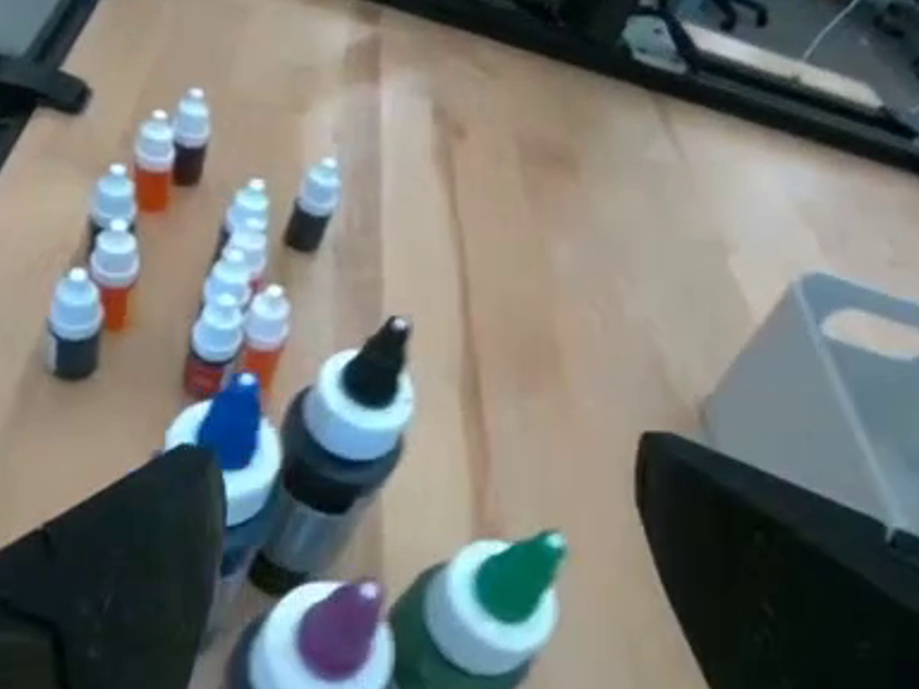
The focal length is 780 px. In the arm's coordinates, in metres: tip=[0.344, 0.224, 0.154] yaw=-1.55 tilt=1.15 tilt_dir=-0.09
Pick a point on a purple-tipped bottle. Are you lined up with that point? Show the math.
Purple-tipped bottle: pixel (312, 661)
Where the gripper would land if it went straight down: (341, 631)
Error right in the image ≈ -0.004 m
Error up in the image ≈ -0.004 m
Image right, in the arm's axes = (cos(yaw), sin(yaw)) = (cos(-1.55), sin(-1.55)) = (0.021, -1.000)
Image up, in the arm's axes = (-sin(yaw), cos(yaw)) = (1.000, 0.021)
Move = error right × image right + error up × image up = -0.004 × (0.021, -1.000) + (-0.004) × (1.000, 0.021) = (-0.004, 0.004) m
Goal = tip + move = (0.344, 0.224) + (-0.004, 0.004) = (0.340, 0.228) m
Distance to move = √((-0.004)² + 0.004²) = 0.006 m
Lined up (within 0.02 m)? 0.006 < 0.02, so yes
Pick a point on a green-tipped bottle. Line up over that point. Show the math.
Green-tipped bottle: pixel (477, 613)
Where the gripper would land if it went straight down: (341, 631)
Error right in the image ≈ 0.034 m
Error up in the image ≈ 0.012 m
Image right, in the arm's axes = (cos(yaw), sin(yaw)) = (cos(-1.55), sin(-1.55)) = (0.021, -1.000)
Image up, in the arm's axes = (-sin(yaw), cos(yaw)) = (1.000, 0.021)
Move = error right × image right + error up × image up = 0.034 × (0.021, -1.000) + 0.012 × (1.000, 0.021) = (0.013, -0.034) m
Goal = tip + move = (0.344, 0.224) + (0.013, -0.034) = (0.357, 0.190) m
Distance to move = √(0.013² + (-0.034)²) = 0.036 m
Lined up before the move (within 0.02 m)? 0.036 ≥ 0.02, so no
